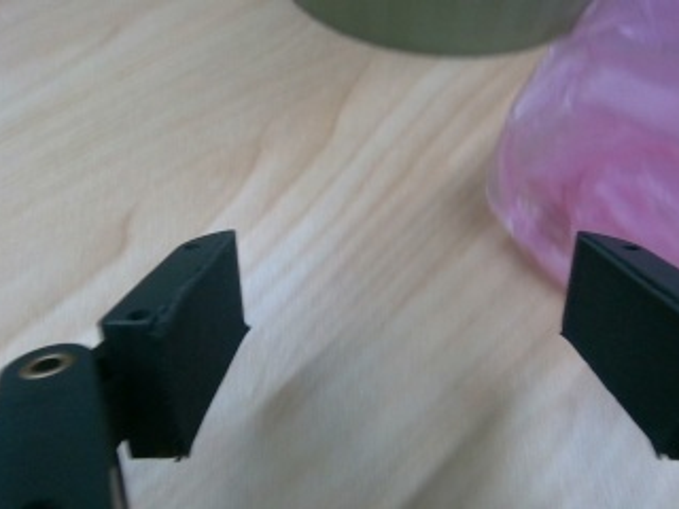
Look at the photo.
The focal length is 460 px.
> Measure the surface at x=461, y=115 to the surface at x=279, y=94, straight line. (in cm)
7.0 cm
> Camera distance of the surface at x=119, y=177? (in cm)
16.0 cm
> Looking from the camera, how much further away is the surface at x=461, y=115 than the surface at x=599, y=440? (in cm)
6.2 cm
